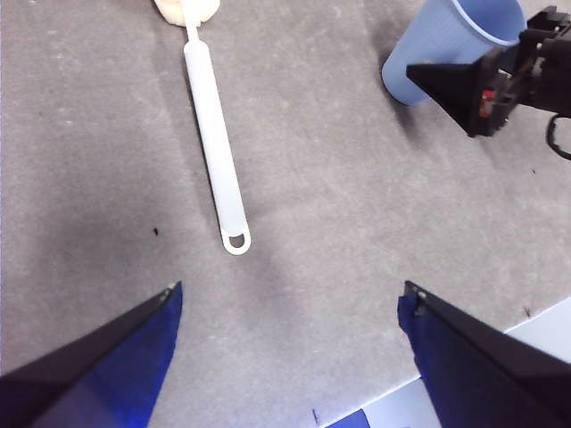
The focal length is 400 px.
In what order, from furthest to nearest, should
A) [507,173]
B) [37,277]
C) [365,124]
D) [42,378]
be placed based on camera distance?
[507,173], [365,124], [37,277], [42,378]

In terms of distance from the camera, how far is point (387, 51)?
423mm

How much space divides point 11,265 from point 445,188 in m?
0.341

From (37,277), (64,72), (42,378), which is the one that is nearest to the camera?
(42,378)

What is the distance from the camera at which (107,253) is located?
0.826ft

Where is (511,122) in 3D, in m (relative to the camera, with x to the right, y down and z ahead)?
(0.244, -0.103, 0.454)

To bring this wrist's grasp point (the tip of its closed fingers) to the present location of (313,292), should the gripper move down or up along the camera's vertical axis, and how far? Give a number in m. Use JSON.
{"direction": "down", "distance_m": 0.029}

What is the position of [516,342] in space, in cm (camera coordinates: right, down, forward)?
(4.2, 2.4, 7.6)

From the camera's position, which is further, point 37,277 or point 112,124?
point 112,124

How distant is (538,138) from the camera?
0.459m

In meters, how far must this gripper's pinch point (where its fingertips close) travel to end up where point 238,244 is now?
0.156

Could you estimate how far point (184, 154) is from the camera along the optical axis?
29.7cm

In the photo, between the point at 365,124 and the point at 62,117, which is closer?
the point at 62,117

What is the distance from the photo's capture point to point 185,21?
0.331 m

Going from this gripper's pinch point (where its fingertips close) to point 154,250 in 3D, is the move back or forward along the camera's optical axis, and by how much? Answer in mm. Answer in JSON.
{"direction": "forward", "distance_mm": 130}

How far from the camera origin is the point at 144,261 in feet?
0.845

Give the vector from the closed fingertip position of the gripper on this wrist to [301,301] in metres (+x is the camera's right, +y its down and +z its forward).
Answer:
(0.006, 0.035, 0.153)

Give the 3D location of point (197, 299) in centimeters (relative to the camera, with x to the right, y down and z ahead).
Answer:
(-6.1, 5.4, 26.1)

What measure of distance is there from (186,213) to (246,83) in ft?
0.432

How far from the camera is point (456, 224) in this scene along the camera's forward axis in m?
0.366

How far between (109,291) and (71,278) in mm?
22

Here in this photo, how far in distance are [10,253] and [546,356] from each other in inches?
10.33

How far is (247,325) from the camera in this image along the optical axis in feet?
0.873

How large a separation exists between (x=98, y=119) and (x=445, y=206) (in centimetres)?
29.4

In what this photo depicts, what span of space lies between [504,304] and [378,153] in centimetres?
17.0

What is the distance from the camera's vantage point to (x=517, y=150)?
0.438 m

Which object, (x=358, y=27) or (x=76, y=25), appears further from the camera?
(x=358, y=27)
